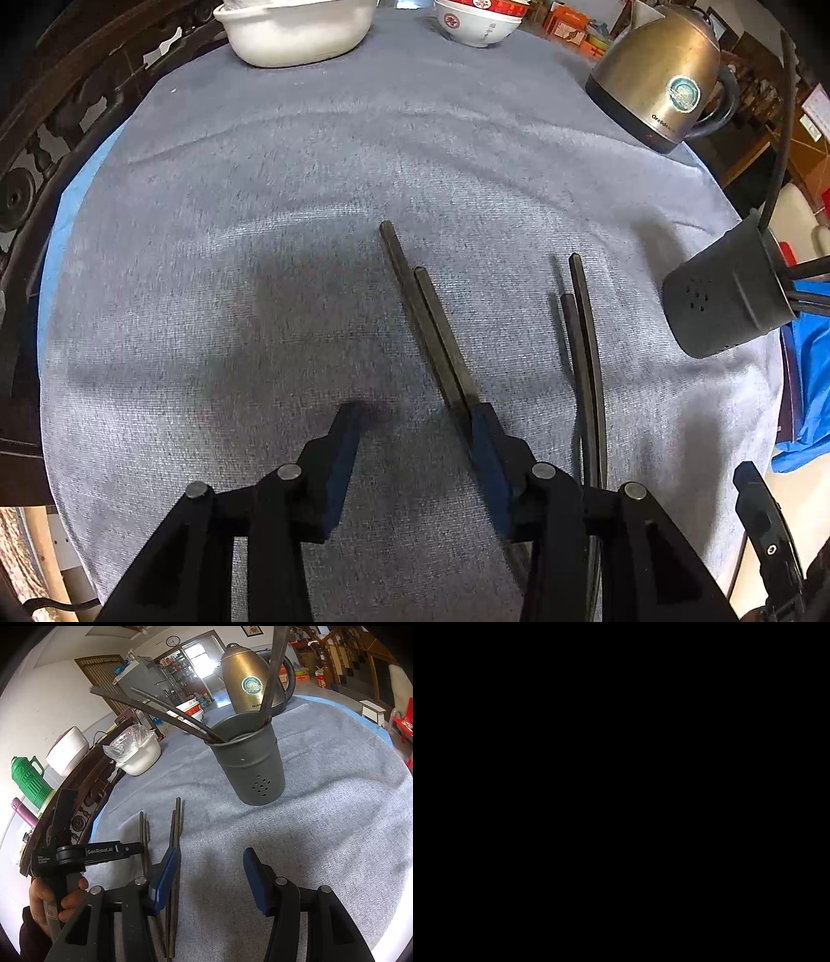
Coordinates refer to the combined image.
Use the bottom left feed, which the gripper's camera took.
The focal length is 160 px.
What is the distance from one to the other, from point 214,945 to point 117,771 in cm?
77.4

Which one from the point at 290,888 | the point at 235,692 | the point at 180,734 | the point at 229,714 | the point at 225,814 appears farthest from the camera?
the point at 180,734

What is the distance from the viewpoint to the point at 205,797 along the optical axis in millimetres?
263

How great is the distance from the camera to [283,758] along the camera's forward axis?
234mm

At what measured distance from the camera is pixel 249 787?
0.181 meters

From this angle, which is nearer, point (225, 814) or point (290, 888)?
point (290, 888)

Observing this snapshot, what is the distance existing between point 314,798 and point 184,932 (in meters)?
0.218

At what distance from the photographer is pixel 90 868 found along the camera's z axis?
0.312 metres

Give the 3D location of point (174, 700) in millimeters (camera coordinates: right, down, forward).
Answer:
(-656, -2060, 2487)

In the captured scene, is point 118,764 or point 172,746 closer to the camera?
point 118,764

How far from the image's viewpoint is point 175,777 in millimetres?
365

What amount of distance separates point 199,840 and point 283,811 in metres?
0.116

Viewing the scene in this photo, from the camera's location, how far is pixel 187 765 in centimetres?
37.4

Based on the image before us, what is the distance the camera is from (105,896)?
2.46 inches

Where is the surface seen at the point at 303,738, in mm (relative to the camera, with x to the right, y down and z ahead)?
(179, -133, 241)

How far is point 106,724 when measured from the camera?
1693mm

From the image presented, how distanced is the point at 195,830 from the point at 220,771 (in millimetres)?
127

